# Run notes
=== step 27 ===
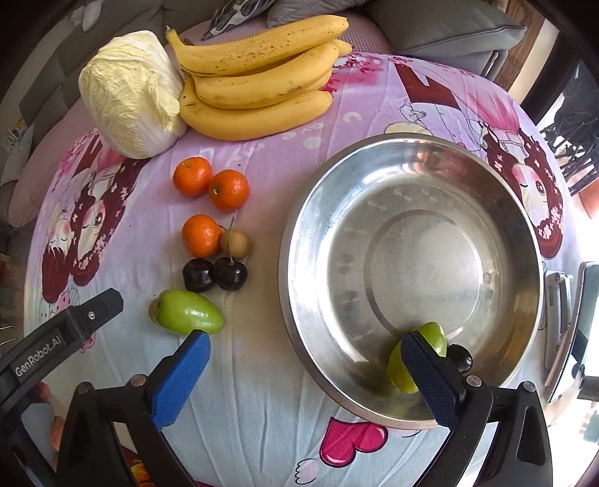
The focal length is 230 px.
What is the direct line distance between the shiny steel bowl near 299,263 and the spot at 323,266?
25 millimetres

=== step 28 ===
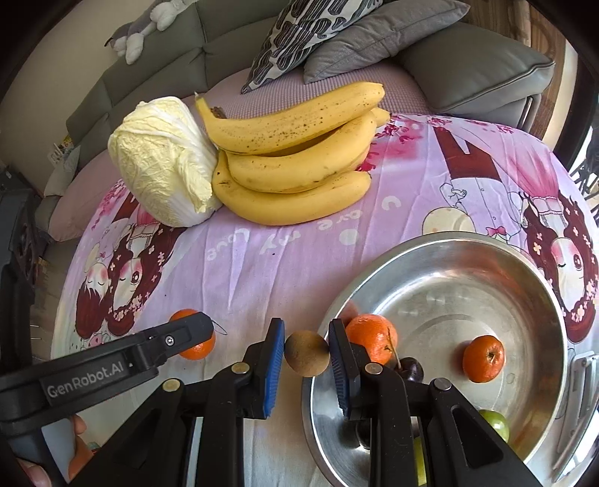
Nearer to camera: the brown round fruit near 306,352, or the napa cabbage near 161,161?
the brown round fruit

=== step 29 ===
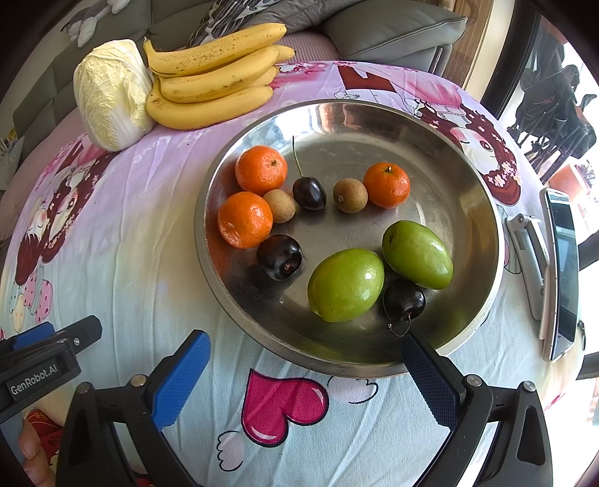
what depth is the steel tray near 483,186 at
146 millimetres

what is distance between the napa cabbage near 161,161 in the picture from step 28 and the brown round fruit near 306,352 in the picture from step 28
196 millimetres

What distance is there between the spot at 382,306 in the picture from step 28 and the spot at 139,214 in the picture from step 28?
412 millimetres

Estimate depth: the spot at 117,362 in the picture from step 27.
174 millimetres

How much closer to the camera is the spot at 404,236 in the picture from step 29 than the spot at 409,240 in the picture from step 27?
47 millimetres

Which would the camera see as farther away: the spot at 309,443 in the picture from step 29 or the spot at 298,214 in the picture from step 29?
the spot at 298,214 in the picture from step 29

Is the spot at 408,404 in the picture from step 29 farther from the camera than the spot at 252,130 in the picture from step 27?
no

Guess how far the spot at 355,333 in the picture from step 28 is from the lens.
148 millimetres

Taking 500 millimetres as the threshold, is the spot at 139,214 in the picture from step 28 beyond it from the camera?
no

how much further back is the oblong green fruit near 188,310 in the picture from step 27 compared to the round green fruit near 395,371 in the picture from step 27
21 millimetres

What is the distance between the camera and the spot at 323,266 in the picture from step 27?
175 millimetres

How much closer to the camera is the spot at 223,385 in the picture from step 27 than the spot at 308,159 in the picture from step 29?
35 millimetres

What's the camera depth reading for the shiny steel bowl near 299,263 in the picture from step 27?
158 millimetres

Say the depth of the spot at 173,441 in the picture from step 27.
150 millimetres

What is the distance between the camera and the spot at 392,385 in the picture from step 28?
69 millimetres

